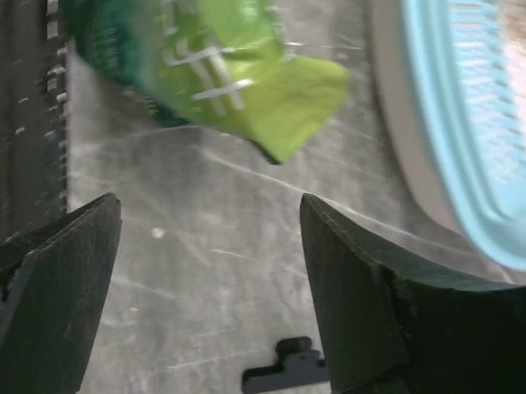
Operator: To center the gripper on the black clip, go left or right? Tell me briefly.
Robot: Relative to the gripper, the black clip is on the right.
